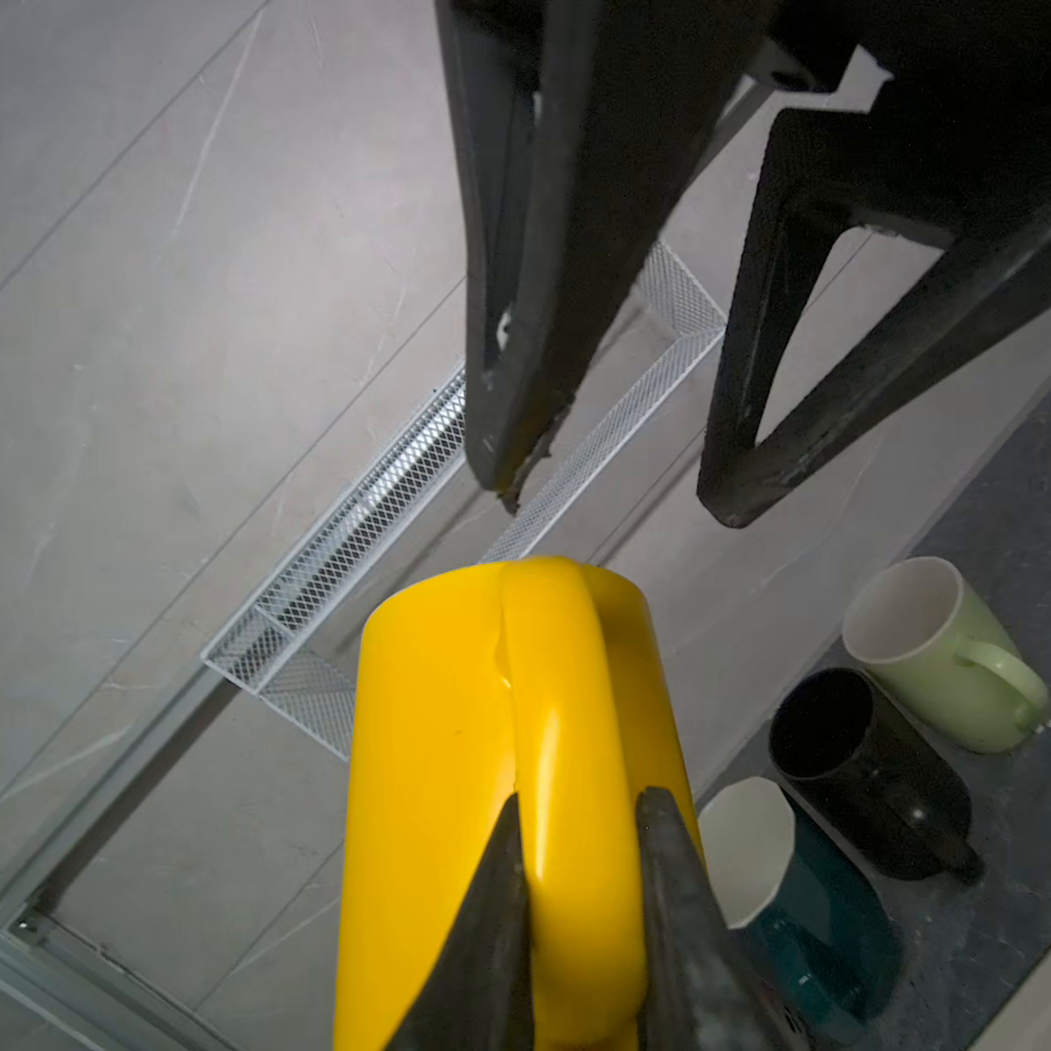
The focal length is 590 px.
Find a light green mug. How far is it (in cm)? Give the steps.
Location: (951, 659)
Opposite edges: (903, 705), (993, 615)
Apparent size = sqrt((993 - 903)^2 + (705 - 615)^2) = 127 px
Actual size: about 7.3 cm
Distance = focal length * actual size / apparent size = 590 * 7.3 / 127 = 33.9 cm
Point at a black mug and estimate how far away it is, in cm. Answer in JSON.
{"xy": [892, 812], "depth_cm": 32.1}
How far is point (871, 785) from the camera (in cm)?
33.7
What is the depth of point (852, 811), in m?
0.348
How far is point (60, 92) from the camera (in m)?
0.473
